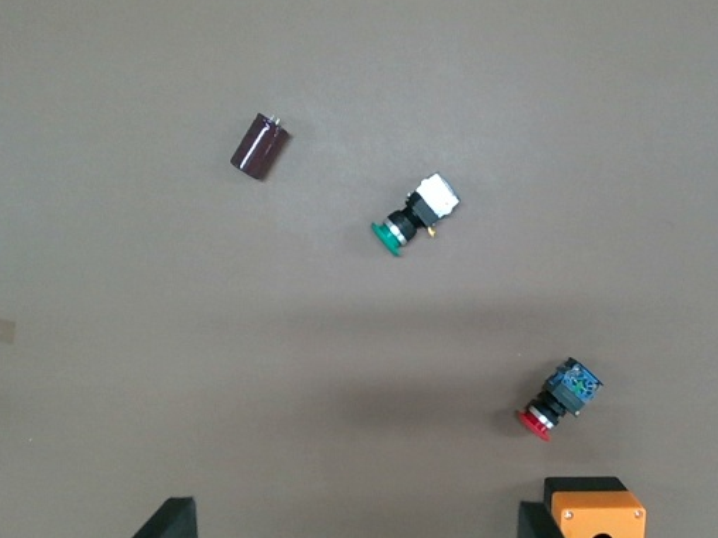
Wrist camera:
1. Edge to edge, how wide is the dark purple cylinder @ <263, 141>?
Approx. 3.2 centimeters.
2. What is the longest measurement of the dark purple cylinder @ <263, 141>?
Approx. 5.3 centimeters.
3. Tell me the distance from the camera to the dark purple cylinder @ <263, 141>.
Approx. 47.8 centimeters.
